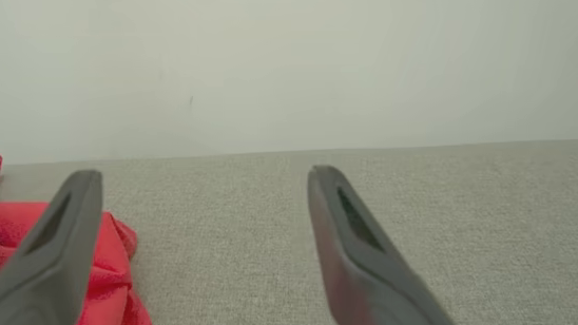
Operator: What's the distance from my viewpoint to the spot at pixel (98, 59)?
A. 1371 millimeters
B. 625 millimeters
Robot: B
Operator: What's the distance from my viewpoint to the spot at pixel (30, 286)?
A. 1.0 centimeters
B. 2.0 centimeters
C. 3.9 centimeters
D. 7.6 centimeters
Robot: D
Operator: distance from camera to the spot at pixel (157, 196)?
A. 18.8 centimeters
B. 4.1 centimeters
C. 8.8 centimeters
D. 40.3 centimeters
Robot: D
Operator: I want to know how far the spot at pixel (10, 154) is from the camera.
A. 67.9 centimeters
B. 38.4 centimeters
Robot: A
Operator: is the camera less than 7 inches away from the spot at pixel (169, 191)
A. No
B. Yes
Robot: A
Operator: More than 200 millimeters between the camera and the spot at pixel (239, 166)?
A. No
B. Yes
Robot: B
